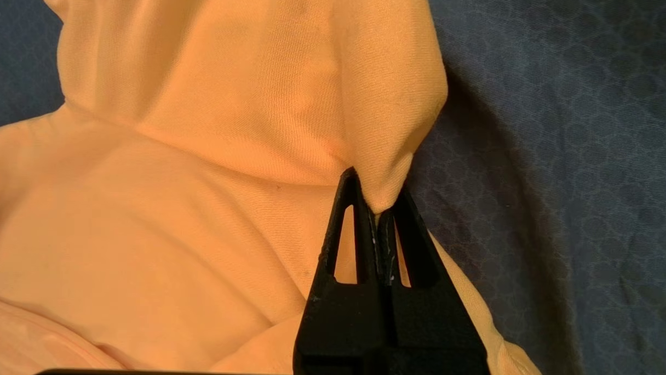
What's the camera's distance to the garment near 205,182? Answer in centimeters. 16 cm.
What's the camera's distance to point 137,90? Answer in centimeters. 15 cm.
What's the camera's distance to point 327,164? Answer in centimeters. 13 cm.
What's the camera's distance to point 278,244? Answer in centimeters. 15 cm.
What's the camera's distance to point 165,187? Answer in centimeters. 17 cm.
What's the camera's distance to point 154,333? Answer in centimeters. 20 cm.
